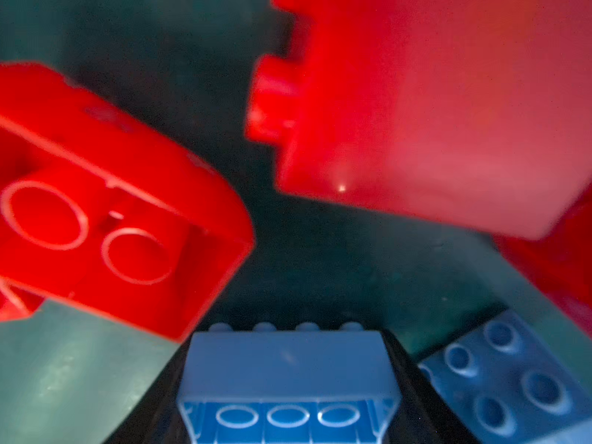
From where the picture was taken, point (x=279, y=360) is about 0.08m away.
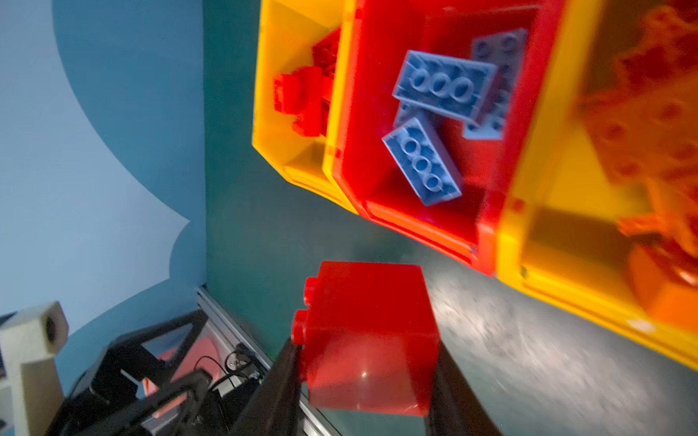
From where the picture was taken, point (x=329, y=270) is about 0.10m away.
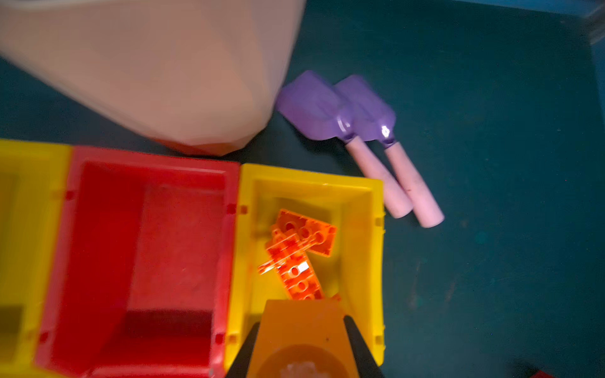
From where the picture was taken, point (x=498, y=122) is about 0.31m away.
